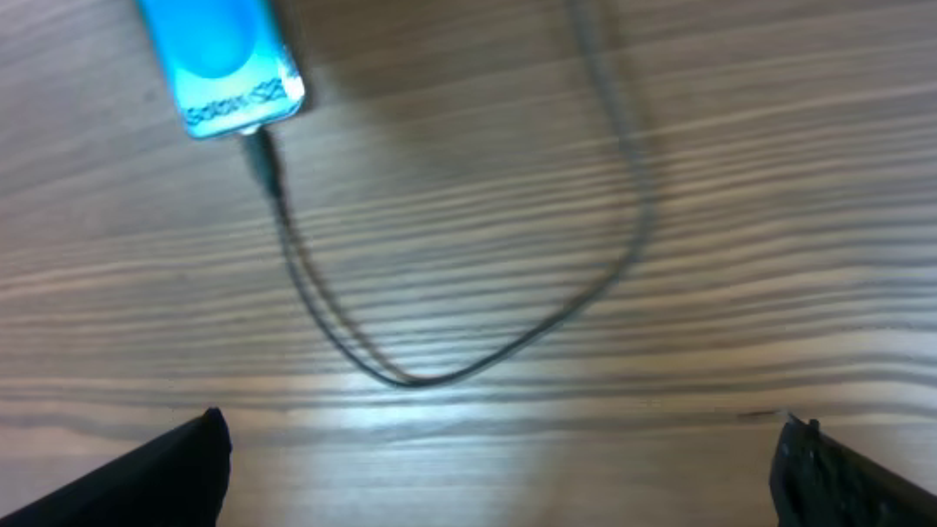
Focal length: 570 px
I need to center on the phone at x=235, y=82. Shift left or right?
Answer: left
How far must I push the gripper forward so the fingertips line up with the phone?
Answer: 0.205 m
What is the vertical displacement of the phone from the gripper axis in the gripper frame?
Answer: up 0.028 m
